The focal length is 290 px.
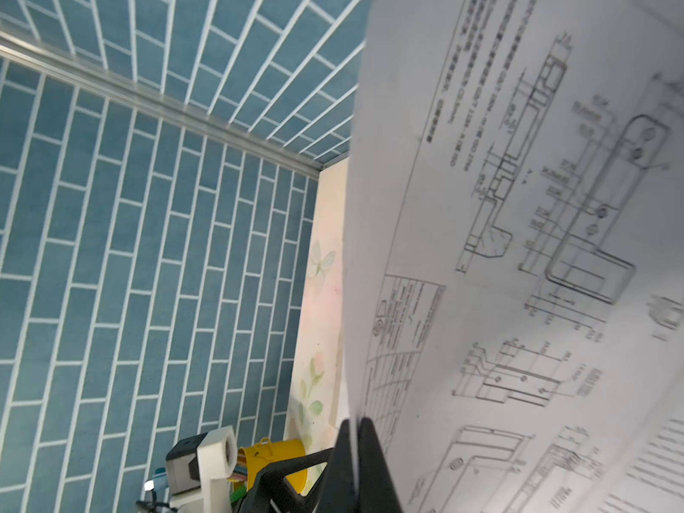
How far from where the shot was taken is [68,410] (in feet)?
1.664

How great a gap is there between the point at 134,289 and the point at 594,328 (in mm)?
672

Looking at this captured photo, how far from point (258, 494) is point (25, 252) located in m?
0.539

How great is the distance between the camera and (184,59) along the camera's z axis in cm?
46.5

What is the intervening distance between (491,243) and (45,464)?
751 millimetres

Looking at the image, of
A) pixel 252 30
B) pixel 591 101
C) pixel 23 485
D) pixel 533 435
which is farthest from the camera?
pixel 23 485

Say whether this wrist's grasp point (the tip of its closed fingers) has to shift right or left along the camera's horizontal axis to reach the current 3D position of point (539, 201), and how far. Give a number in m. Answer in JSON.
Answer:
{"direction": "right", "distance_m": 0.072}

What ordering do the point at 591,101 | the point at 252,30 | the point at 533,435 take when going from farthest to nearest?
the point at 252,30, the point at 533,435, the point at 591,101

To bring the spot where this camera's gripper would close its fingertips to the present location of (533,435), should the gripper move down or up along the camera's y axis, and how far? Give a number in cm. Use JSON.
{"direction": "down", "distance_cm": 2.5}

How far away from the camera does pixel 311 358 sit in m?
0.611

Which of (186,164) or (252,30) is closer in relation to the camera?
(252,30)

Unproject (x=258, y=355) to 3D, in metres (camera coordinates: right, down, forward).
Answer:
(-0.198, 0.225, 0.692)

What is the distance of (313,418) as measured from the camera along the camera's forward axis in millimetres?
566

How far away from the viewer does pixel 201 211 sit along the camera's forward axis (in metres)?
0.628

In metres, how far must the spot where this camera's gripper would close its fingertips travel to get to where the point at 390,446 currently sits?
0.044

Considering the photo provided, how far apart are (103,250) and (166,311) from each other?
14.8 cm

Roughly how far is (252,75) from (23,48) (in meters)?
0.352

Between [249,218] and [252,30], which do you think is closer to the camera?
[252,30]

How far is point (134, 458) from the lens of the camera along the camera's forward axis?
55.6 cm

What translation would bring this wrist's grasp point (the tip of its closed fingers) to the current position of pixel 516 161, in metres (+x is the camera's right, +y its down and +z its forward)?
(0.062, -0.086, 0.012)

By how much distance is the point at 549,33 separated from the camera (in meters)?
0.098

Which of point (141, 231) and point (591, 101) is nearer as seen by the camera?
point (591, 101)

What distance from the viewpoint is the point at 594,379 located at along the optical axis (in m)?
0.123

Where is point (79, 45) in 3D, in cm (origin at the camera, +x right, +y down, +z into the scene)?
(-40.9, -30.7, 47.7)

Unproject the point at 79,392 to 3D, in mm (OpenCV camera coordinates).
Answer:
(-462, 224, 516)

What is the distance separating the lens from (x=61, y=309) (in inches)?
19.90

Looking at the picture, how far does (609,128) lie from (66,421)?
0.769 meters
